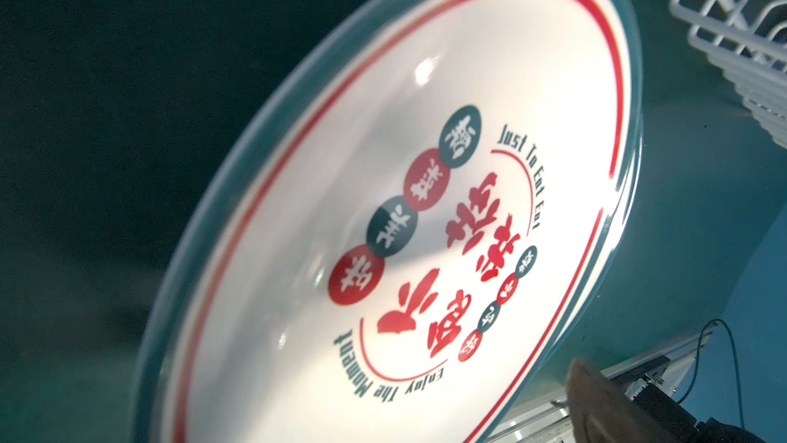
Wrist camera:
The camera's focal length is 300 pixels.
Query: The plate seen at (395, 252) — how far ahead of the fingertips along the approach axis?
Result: ~1.1 in
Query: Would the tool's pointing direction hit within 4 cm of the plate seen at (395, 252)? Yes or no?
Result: yes
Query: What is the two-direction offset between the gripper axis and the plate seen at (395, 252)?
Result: left 0.2 in / up 0.9 in
